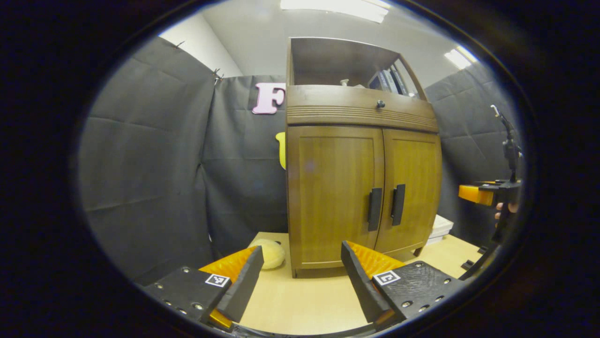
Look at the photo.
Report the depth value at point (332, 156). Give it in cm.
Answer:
Roughly 36.1 centimetres.
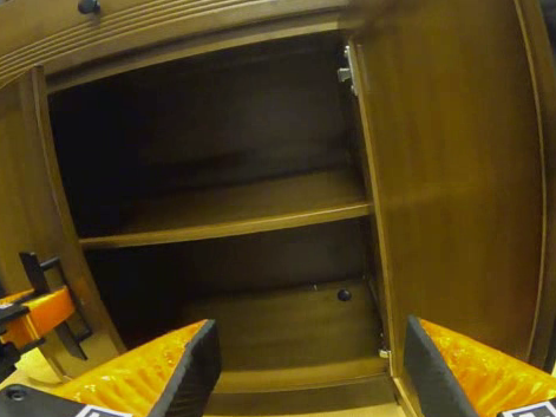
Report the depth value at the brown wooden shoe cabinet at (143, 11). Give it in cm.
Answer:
Roughly 32.6 centimetres.
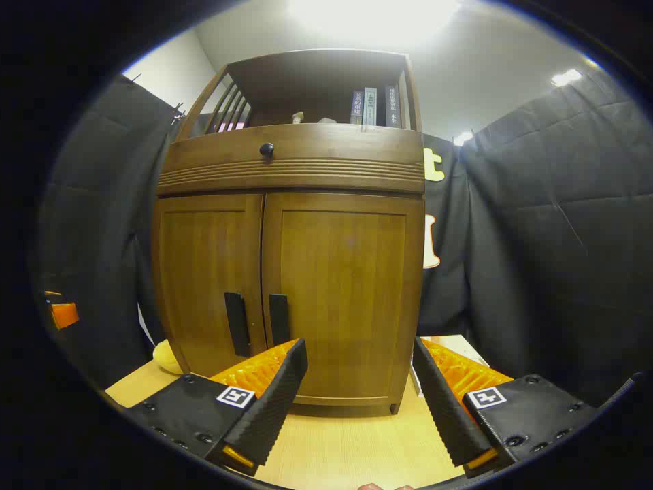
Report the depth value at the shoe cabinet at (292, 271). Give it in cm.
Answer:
Roughly 36.5 centimetres.
